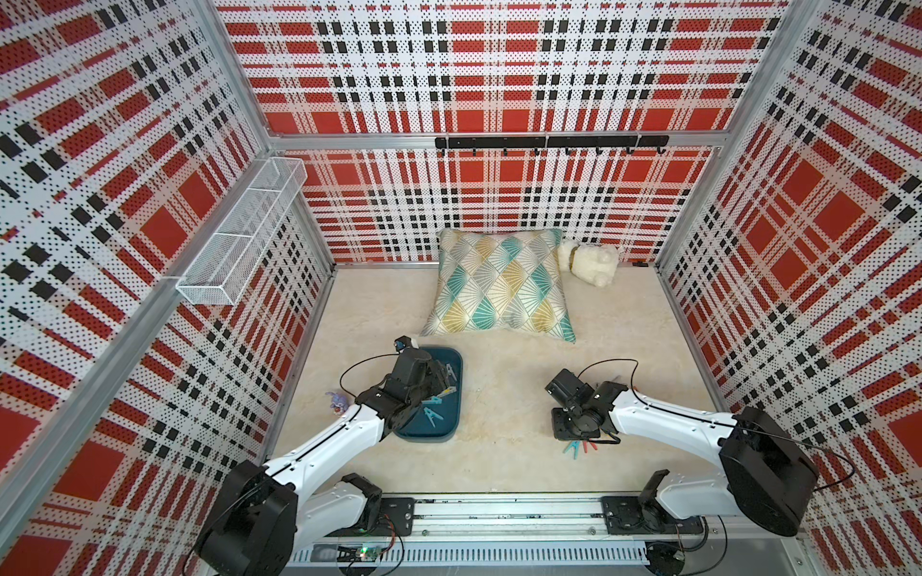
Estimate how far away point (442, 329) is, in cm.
95.2
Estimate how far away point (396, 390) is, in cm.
65.4
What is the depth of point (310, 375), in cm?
96.7
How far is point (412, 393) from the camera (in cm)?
68.4
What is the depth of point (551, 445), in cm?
84.0
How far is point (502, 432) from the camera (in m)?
0.872
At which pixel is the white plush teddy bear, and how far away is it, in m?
(588, 265), 1.129 m
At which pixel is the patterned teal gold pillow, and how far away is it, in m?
(488, 282), 0.964 m
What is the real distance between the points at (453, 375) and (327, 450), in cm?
47.9
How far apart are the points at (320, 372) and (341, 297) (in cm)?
28.3
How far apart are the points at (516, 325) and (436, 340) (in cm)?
25.6
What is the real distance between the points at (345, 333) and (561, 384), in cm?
68.7
